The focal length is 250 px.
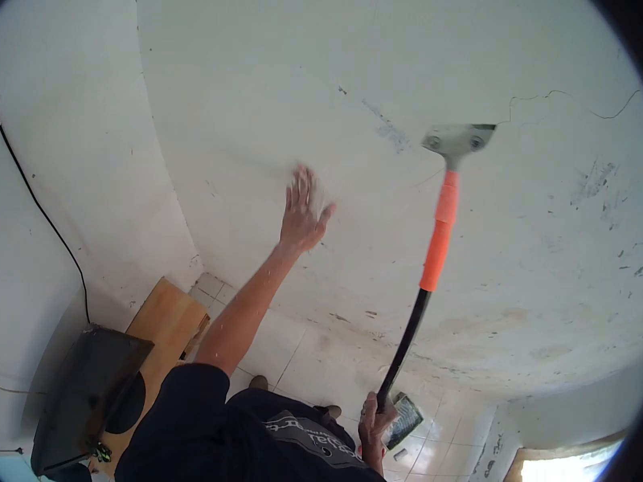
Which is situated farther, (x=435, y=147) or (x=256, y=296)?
(x=256, y=296)

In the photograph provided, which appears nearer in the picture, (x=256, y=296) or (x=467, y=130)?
(x=467, y=130)

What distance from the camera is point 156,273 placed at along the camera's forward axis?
98.0 cm

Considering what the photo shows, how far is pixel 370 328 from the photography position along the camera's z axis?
1.09 meters

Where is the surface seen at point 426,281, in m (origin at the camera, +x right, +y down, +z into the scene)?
(0.155, 0.058, 0.336)

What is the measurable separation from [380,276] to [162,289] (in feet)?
3.28

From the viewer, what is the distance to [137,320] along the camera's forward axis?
899mm

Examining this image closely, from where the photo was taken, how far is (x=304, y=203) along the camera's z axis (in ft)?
1.72

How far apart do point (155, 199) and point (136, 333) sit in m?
0.66

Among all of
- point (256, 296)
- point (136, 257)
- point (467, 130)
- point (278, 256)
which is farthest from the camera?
point (136, 257)

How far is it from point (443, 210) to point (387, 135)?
0.16 meters

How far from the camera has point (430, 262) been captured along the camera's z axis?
328 millimetres

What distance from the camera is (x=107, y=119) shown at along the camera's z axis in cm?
39.1

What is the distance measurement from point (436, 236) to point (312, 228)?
0.852ft

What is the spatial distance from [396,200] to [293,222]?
0.710 feet

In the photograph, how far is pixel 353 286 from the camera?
0.84m

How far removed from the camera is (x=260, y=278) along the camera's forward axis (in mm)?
428

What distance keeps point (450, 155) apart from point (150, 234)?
1.00m

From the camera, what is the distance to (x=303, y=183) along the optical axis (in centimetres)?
51.9

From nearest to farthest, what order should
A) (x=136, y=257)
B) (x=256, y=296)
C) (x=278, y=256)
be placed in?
(x=256, y=296)
(x=278, y=256)
(x=136, y=257)

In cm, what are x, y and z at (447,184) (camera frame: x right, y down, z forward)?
(17.0, -7.5, 29.4)

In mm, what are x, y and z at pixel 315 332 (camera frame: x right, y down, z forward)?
(-27, 560, 1453)
